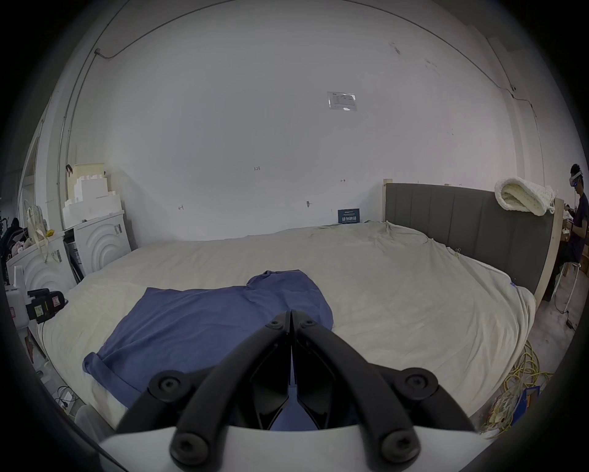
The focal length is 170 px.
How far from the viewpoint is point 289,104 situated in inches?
40.62

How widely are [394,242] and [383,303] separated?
0.46 m

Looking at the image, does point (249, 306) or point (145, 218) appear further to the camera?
point (145, 218)

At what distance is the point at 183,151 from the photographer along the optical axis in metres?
1.06

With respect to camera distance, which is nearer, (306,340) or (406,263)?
(306,340)

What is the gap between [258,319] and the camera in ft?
1.32

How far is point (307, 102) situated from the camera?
1.03 metres

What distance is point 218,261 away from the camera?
2.552 ft

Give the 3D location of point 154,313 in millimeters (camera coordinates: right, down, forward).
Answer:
(-434, 237, 388)

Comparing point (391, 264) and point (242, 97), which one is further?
point (242, 97)

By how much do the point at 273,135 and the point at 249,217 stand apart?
0.62 m

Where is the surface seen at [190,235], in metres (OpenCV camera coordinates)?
(-0.840, -0.008, 1.240)

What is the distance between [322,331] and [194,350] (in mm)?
388

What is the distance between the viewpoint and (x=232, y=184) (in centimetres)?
116.6

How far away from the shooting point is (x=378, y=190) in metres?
1.25

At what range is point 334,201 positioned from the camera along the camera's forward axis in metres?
1.25

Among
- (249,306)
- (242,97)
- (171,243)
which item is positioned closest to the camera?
(249,306)

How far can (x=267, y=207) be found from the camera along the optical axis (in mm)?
1232

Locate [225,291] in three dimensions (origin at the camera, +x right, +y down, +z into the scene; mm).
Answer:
(-226, 177, 519)

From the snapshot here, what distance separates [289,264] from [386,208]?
35.43 inches

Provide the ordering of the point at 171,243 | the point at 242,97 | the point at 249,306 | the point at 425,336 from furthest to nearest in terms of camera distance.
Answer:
the point at 171,243, the point at 242,97, the point at 249,306, the point at 425,336

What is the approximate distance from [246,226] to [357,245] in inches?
31.65

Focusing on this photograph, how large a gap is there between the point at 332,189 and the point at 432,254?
832 millimetres
